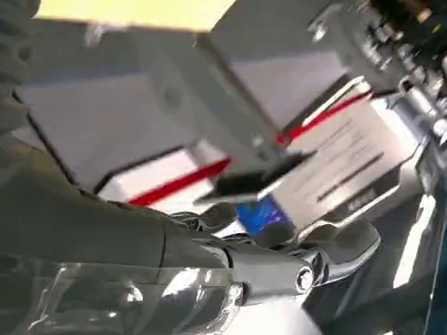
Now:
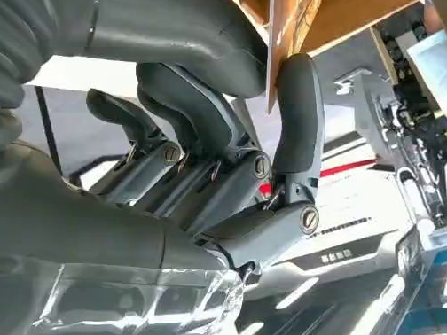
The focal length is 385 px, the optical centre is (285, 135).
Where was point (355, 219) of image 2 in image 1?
[368, 160]
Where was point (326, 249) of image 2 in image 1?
[351, 197]
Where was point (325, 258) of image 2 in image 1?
[352, 206]
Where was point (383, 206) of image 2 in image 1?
[391, 137]
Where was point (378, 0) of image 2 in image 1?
out of view
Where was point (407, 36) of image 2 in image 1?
out of view
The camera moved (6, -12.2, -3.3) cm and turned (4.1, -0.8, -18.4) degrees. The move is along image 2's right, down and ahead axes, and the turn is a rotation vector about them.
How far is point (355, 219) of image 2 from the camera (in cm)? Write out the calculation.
In image 1: (368, 160)
Lens distortion: small
Corrected for the turn = (368, 160) rotated by (-4.1, 0.8, 18.4) degrees = (358, 214)
Shift in y = 214 - 219 = -5 px, too small to triangulate
Depth by eye ~ 818.3 cm
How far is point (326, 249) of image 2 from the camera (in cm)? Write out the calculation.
In image 1: (351, 197)
Lens distortion: small
Corrected for the turn = (351, 197) rotated by (-4.1, 0.8, 18.4) degrees = (330, 244)
Shift in y = 244 - 249 = -5 px, too small to triangulate
Depth by eye ~ 849.5 cm
